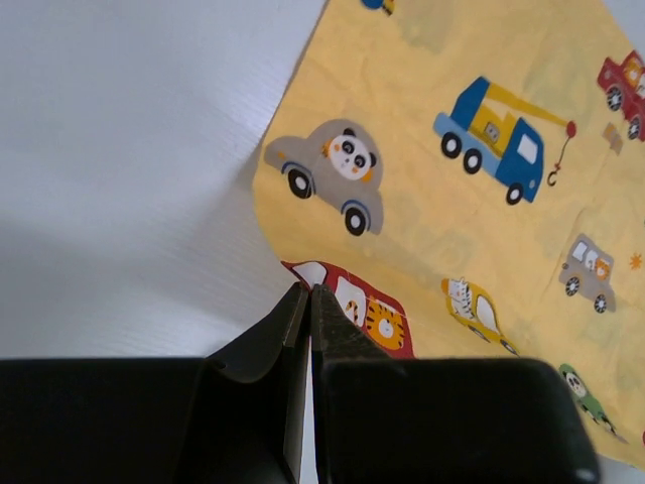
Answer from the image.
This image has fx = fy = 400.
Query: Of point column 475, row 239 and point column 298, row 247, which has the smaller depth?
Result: point column 298, row 247
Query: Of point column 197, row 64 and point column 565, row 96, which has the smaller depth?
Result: point column 197, row 64
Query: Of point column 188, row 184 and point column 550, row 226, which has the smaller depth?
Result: point column 188, row 184
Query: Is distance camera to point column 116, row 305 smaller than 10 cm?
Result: No.
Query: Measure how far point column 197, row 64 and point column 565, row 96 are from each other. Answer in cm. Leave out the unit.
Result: 29.0
